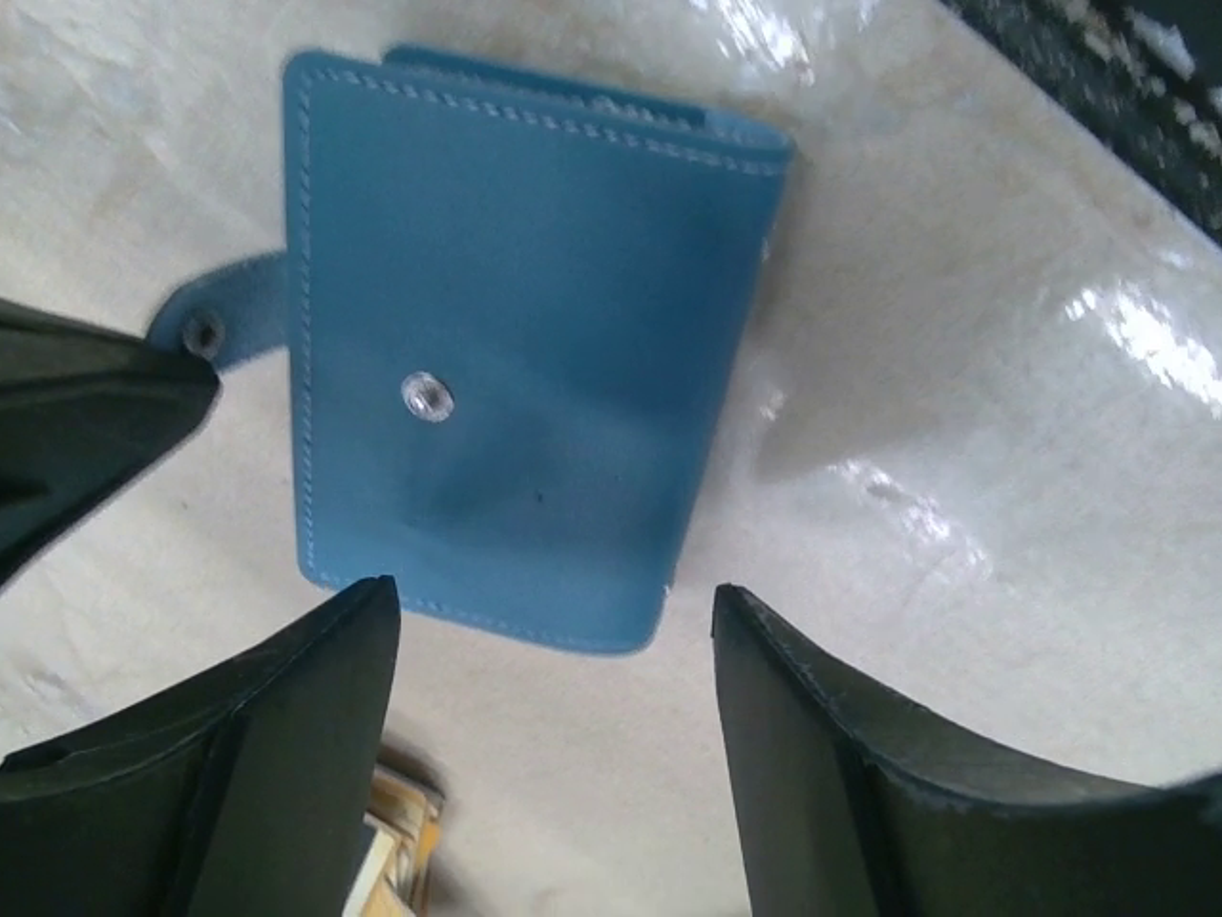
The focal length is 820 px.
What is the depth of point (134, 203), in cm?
18.3
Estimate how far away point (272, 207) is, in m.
0.171
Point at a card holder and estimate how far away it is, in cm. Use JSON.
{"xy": [520, 365], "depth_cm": 13.7}
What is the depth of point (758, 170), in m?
0.118
